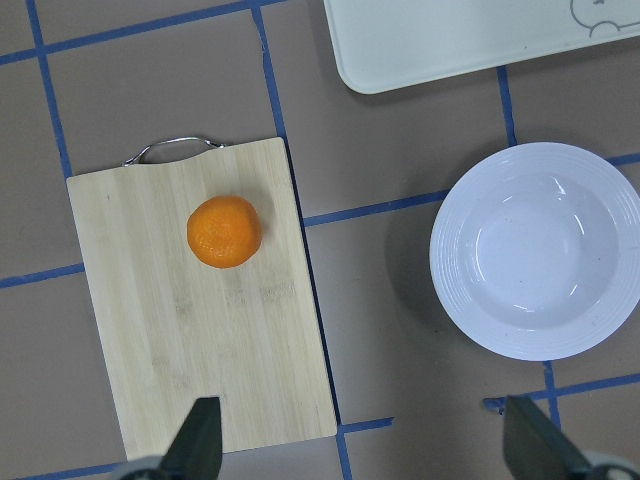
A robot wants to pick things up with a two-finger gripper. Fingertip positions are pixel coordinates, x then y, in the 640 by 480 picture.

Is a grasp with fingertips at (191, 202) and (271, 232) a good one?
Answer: Yes

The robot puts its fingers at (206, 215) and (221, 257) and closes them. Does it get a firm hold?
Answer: No

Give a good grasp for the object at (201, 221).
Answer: [[215, 186], [235, 275]]

